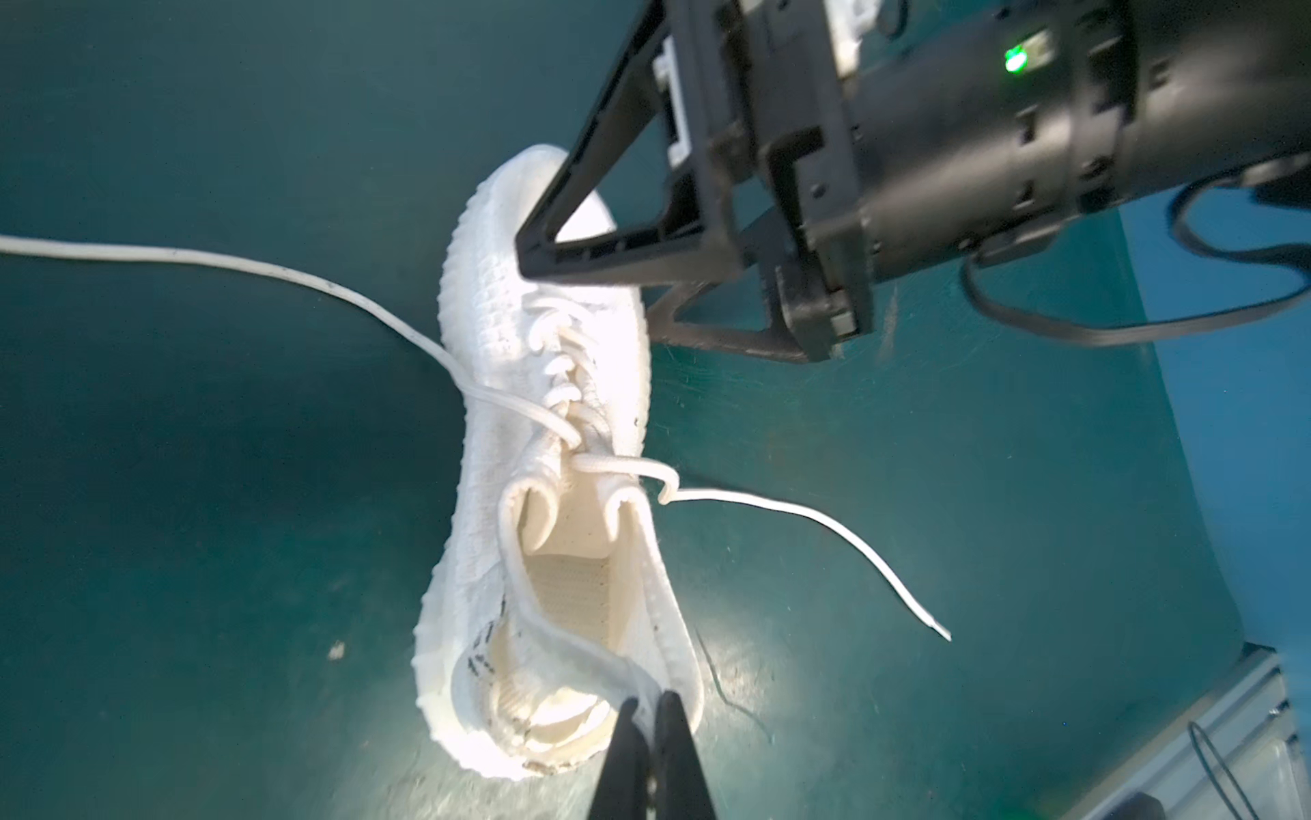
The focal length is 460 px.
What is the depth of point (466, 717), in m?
0.132
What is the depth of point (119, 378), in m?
0.176
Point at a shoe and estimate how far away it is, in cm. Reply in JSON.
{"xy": [548, 633], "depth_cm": 11.1}
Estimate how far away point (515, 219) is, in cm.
19.5
